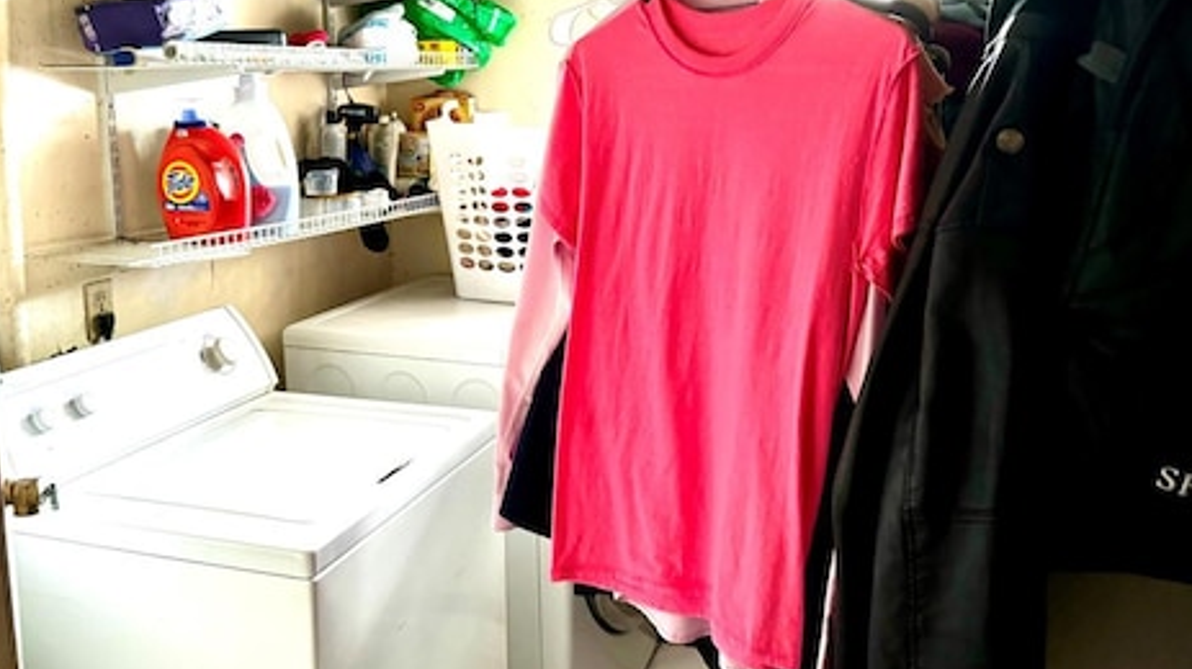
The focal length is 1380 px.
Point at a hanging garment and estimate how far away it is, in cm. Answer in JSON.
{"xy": [717, 294], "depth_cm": 156.8}
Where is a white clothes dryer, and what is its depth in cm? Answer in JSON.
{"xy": [544, 611], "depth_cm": 247.1}
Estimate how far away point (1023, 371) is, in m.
1.217
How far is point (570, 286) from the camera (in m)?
1.679
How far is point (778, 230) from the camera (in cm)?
151.1
